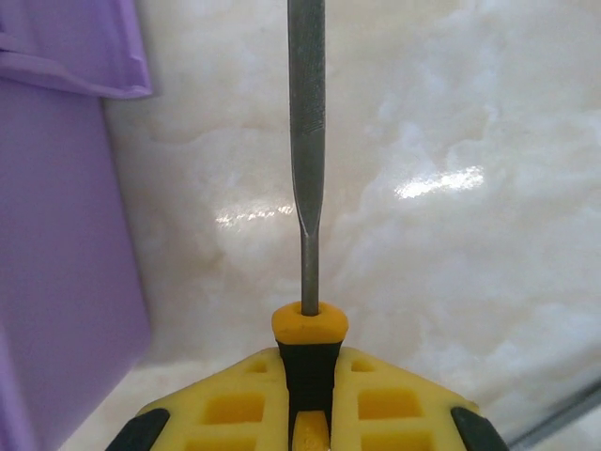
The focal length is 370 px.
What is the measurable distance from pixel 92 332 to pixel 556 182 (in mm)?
160

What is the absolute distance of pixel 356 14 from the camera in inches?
4.87

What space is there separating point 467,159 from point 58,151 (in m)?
0.130

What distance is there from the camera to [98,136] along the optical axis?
12.9cm

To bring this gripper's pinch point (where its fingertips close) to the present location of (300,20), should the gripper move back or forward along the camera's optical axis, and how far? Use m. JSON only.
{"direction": "back", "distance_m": 0.020}

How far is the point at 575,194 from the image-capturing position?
0.127 m

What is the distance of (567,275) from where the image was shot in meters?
0.132

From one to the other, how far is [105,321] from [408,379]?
0.318 feet

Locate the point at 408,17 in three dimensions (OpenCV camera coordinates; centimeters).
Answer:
(3.6, -7.1, 12.2)

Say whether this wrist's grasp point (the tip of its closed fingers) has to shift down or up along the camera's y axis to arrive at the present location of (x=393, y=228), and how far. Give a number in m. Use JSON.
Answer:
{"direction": "up", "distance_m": 0.036}

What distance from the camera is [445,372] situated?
0.142 metres

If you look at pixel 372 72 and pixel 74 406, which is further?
pixel 372 72

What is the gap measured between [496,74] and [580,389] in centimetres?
12.0

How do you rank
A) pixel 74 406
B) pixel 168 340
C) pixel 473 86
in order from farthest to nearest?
pixel 168 340 → pixel 473 86 → pixel 74 406

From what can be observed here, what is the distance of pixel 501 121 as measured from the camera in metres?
0.125

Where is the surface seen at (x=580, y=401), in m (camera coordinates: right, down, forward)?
(0.106, 0.065, 0.138)

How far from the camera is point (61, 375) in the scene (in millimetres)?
95

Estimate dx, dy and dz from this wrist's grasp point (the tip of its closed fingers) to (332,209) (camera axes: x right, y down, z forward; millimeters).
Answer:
(11, -43, 43)

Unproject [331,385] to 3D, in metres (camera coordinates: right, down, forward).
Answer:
(0.006, 0.030, 0.071)

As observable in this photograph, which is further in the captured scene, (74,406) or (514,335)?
(514,335)

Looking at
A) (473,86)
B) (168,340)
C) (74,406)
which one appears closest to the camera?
(74,406)

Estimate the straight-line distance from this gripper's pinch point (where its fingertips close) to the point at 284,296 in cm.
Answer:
5.2

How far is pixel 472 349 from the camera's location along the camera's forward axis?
14.0 centimetres

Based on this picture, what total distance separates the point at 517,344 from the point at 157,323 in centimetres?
14.1

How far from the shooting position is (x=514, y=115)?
0.124 m

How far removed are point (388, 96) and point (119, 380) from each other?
134 mm
